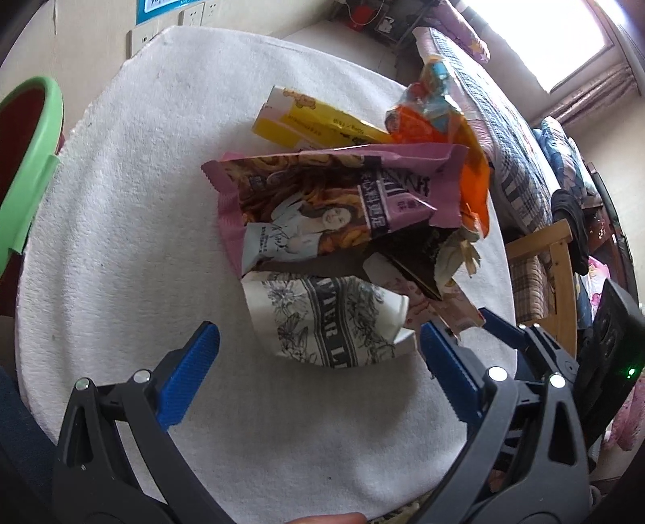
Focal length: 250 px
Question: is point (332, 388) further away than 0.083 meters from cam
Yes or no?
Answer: yes

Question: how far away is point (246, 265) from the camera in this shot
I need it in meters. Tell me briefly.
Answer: It's roughly 0.130 meters from the lens.

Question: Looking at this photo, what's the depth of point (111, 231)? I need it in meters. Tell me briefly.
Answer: About 0.114 meters.

